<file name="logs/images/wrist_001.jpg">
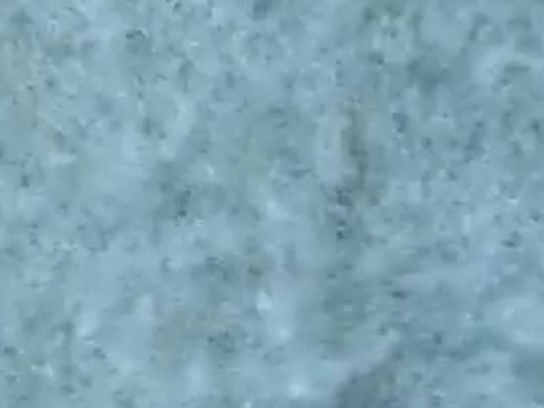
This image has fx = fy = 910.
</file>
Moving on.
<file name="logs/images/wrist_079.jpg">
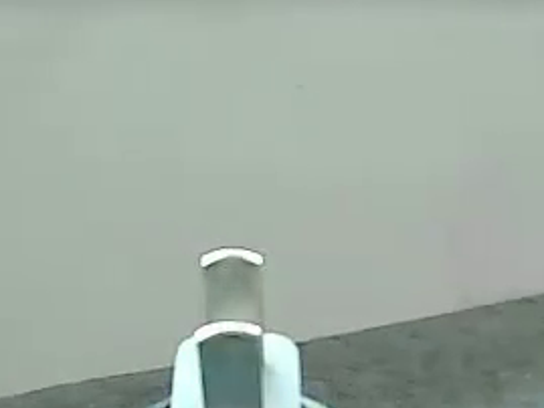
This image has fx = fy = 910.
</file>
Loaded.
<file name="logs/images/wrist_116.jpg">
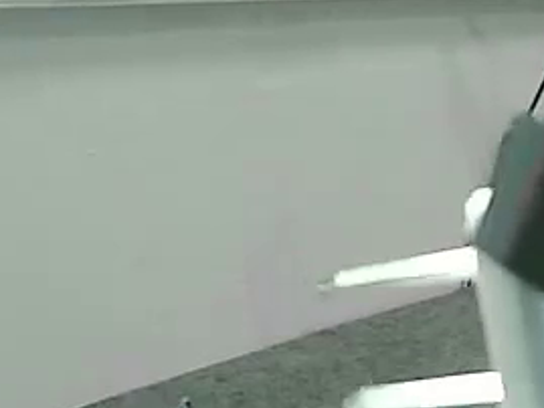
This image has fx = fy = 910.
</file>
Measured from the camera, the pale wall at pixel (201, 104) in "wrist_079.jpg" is fifty-one centimetres away.
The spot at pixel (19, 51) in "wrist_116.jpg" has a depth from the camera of fifty centimetres.
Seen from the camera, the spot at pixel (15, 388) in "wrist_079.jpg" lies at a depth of forty-nine centimetres.
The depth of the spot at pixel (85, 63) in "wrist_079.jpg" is forty-seven centimetres.
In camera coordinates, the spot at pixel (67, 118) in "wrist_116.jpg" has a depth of fifty-three centimetres.
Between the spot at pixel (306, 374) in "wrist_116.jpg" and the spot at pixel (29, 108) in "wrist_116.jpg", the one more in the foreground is the spot at pixel (29, 108) in "wrist_116.jpg".
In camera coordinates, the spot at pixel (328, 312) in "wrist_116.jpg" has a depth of sixty-seven centimetres.
